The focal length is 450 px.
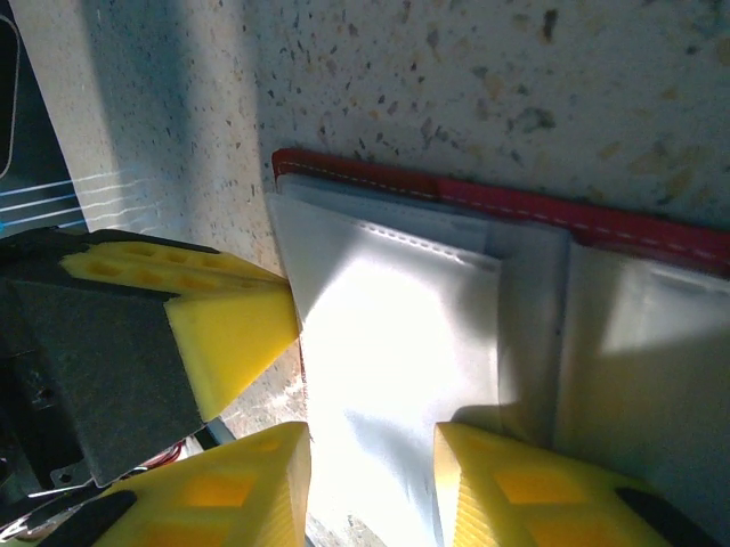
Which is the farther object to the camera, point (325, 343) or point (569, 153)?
point (325, 343)

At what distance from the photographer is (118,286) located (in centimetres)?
10.7

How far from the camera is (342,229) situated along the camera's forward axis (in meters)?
0.094

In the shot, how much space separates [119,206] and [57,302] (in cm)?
26.2

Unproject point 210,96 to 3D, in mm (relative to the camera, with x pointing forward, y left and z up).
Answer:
(143, 50, 59)

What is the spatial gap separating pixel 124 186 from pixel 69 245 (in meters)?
0.187

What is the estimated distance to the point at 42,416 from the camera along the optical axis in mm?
121

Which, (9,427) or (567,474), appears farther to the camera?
(9,427)

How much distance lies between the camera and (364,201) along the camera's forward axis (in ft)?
0.295

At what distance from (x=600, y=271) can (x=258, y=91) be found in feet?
0.323

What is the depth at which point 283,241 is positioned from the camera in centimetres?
11.5

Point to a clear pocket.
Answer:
(388, 332)

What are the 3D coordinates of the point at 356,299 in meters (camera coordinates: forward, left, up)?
(0.100, 0.002, -0.005)

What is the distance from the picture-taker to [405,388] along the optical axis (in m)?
0.099

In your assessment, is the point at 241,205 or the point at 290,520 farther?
the point at 241,205

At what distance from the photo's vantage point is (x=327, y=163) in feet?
0.341

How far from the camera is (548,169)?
6.4cm
